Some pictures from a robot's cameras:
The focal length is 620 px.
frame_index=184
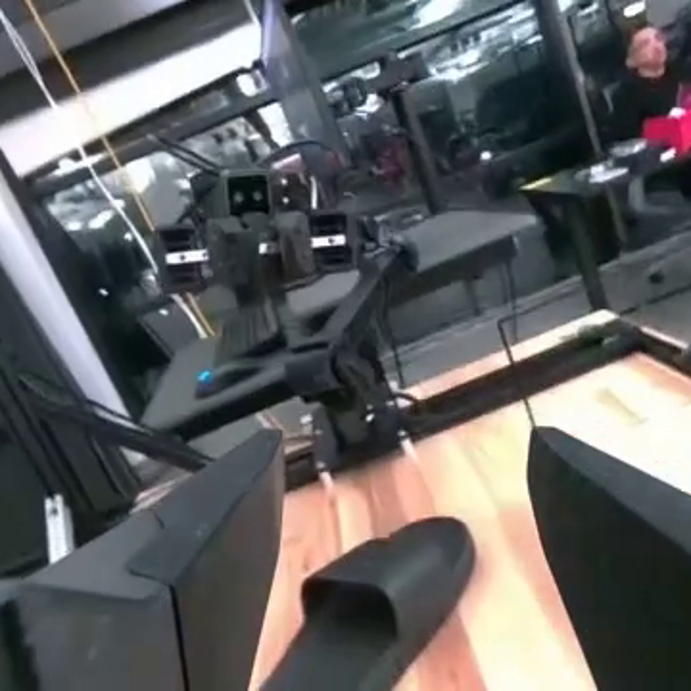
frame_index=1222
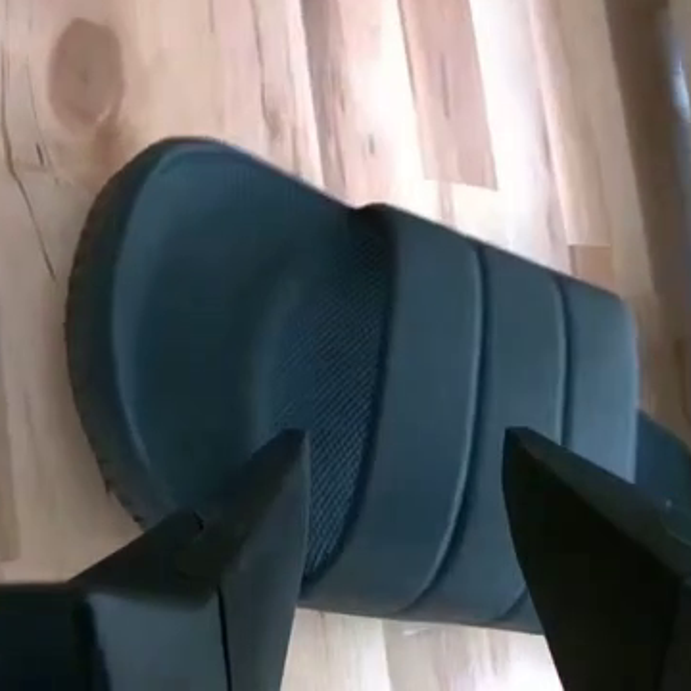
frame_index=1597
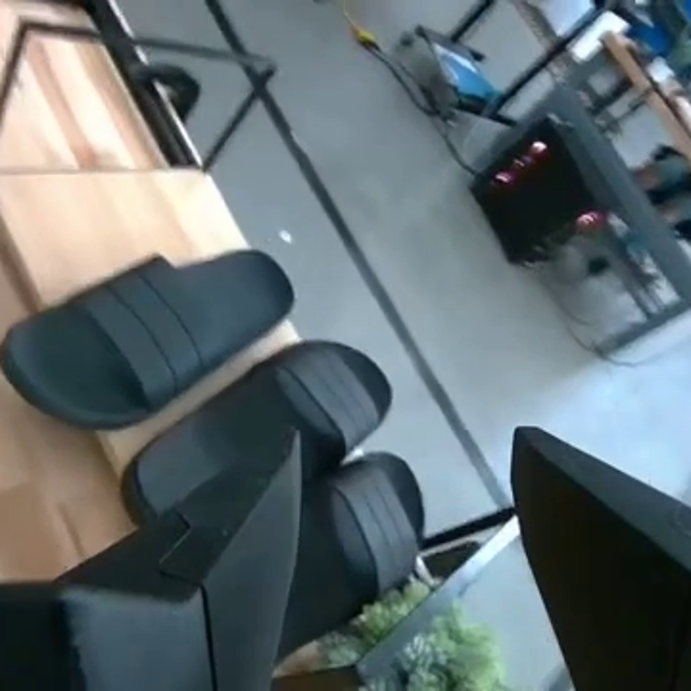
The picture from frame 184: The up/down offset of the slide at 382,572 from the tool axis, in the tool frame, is 261 millimetres down.
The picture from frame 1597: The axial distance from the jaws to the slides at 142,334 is 283 millimetres.
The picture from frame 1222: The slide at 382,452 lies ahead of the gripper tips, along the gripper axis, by 12 millimetres.
